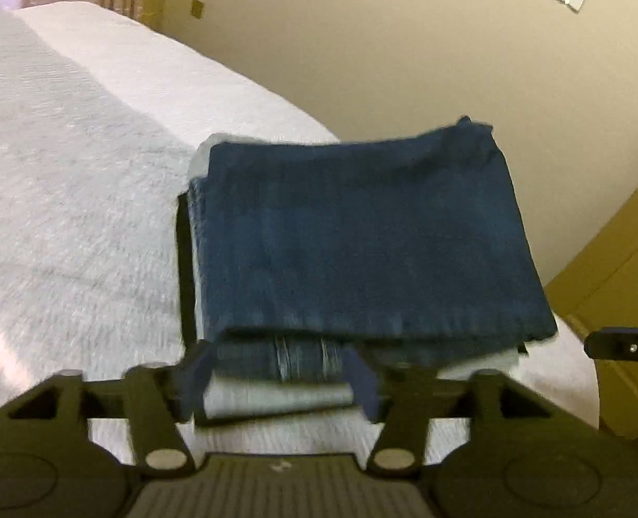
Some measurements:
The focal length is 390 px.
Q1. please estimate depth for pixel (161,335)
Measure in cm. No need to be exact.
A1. The camera is 31 centimetres from pixel (161,335).

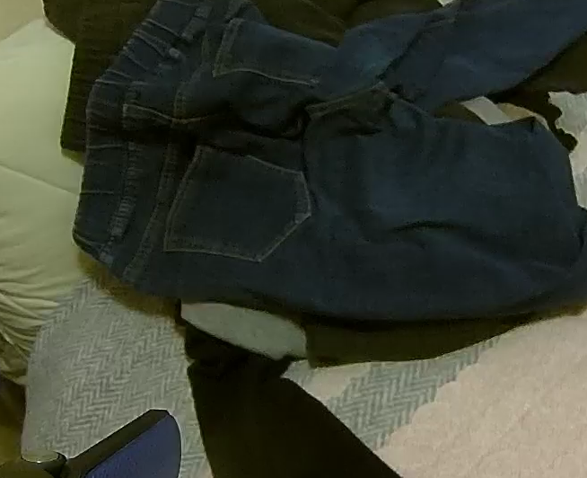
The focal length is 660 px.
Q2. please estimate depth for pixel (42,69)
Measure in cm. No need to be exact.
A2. The camera is 56 centimetres from pixel (42,69).

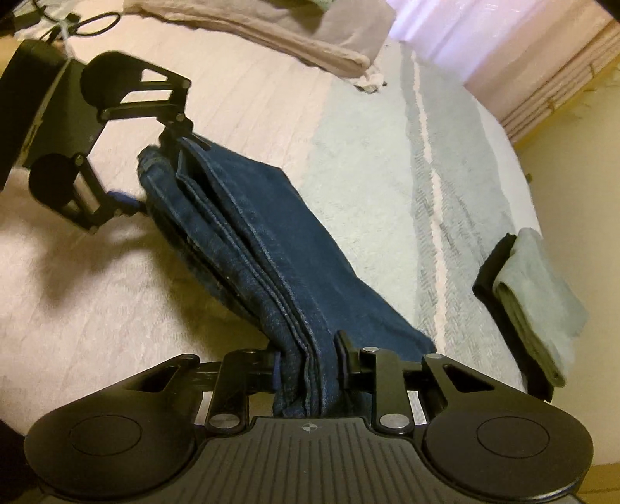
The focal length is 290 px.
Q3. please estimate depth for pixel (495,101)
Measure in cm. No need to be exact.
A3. The camera is 137 centimetres from pixel (495,101).

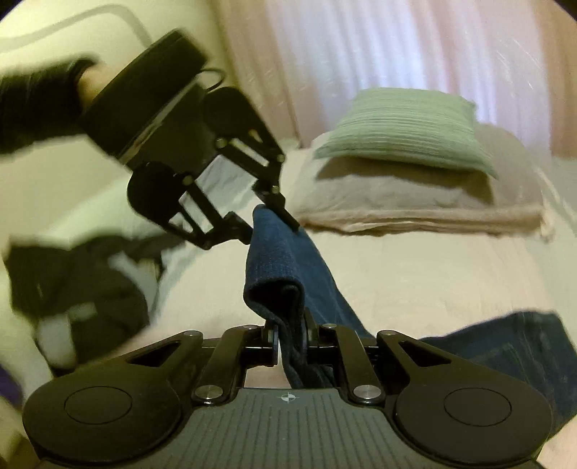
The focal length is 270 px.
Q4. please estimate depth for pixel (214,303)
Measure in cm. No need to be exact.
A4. The camera is 58 centimetres from pixel (214,303).

